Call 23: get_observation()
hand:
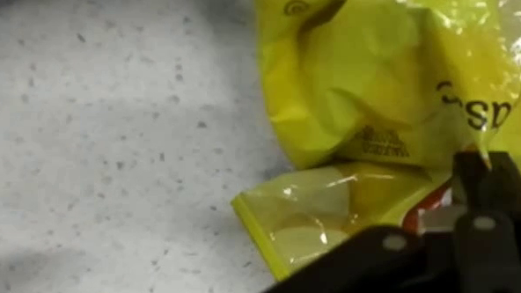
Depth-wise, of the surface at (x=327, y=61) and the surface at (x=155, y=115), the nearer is the surface at (x=327, y=61).
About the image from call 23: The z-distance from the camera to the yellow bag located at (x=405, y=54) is 15.6 centimetres.
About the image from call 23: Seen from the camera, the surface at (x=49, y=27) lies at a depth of 19.6 centimetres.
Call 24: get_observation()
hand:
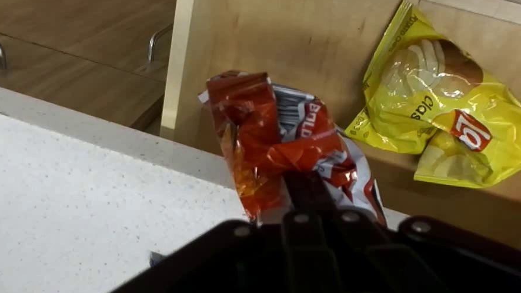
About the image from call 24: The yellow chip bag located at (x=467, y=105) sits 37.0 centimetres from the camera.
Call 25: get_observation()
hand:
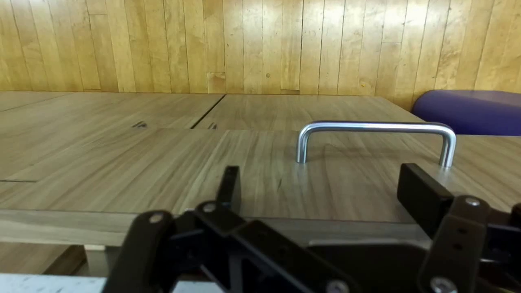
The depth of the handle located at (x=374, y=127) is 23.1 centimetres.
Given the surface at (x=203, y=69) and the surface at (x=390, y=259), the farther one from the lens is the surface at (x=203, y=69).
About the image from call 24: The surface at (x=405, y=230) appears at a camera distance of 12.6 centimetres.
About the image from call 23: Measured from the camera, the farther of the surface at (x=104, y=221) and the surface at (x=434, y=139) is the surface at (x=104, y=221).
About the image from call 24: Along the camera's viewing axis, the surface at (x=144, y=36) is 60.6 centimetres out.
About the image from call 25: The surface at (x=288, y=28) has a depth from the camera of 82.6 centimetres.
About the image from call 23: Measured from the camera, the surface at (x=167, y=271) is 23.6 centimetres away.
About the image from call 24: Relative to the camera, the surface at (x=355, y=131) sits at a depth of 43.2 centimetres.
